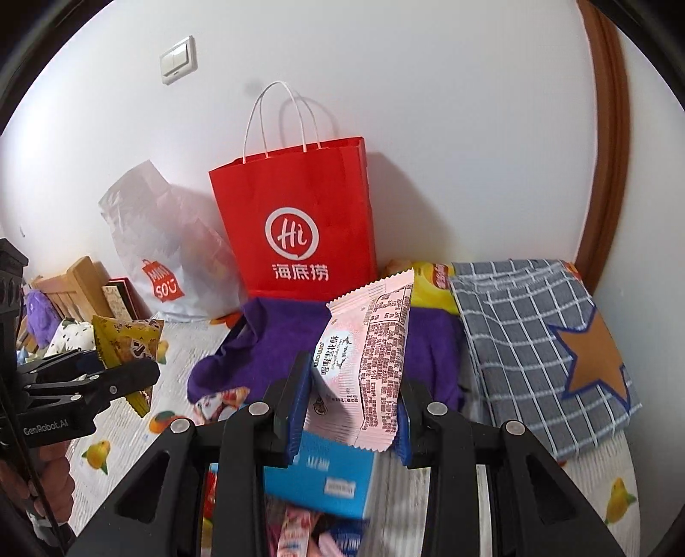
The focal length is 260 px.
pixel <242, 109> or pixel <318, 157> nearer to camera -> Pixel <318, 157>.
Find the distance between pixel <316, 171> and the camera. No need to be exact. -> 302 mm.
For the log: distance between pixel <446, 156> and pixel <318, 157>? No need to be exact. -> 218 mm.
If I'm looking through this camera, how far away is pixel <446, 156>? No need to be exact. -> 368 mm.
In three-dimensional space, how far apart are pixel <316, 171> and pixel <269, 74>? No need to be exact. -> 221 mm.
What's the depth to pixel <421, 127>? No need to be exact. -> 345 mm.
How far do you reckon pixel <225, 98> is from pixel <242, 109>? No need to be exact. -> 45 mm.
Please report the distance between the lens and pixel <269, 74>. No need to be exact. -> 308 mm.
